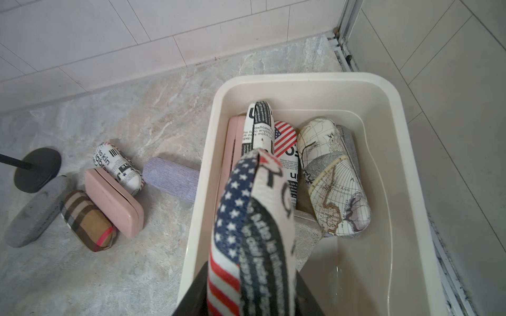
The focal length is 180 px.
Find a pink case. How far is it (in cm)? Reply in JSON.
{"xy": [116, 203], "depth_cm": 34.5}
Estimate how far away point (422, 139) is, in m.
0.340
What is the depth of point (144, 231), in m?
0.384
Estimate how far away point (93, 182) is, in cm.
37.4
